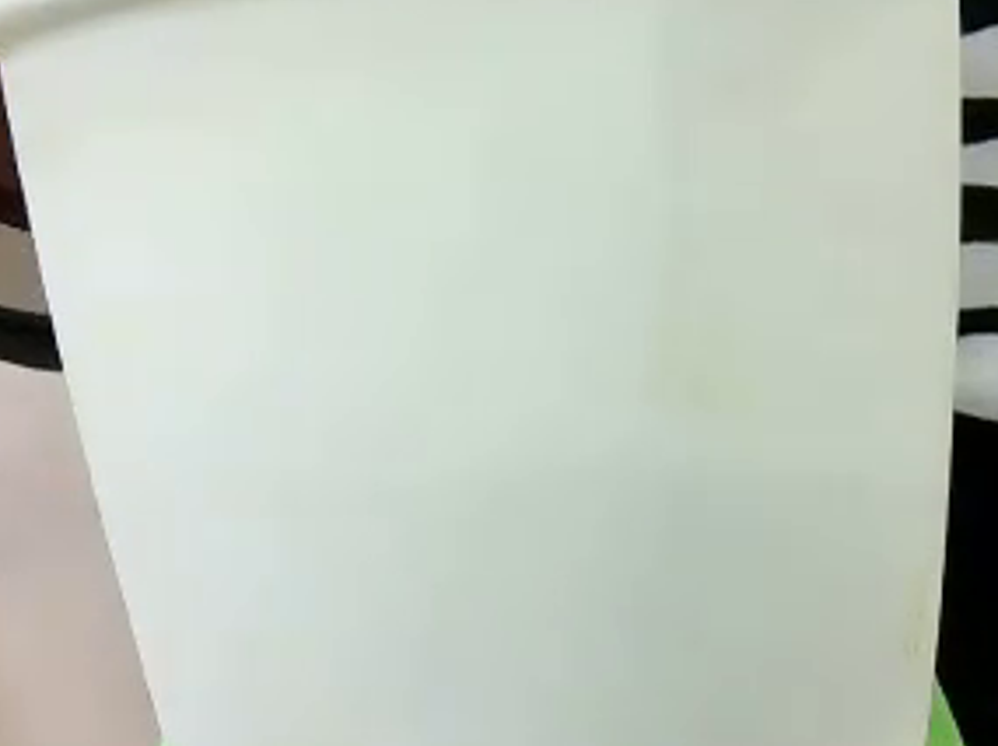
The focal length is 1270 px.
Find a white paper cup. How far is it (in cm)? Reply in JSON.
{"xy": [495, 208], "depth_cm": 6.8}
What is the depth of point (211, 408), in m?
0.077
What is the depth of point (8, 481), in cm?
52.2
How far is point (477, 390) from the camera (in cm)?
7.2
